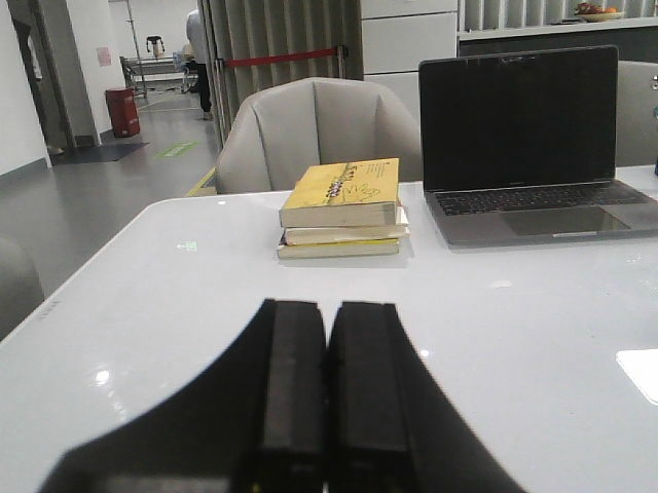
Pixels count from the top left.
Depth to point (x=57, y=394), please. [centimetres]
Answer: 42.1 cm.
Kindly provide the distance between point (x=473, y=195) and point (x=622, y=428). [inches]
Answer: 18.7 in.
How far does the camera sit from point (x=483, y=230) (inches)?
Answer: 25.7 in.
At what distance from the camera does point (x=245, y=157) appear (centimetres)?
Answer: 110.0 cm.
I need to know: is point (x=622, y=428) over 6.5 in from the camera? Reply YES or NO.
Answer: YES.
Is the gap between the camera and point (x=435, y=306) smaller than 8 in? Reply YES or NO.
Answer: NO.
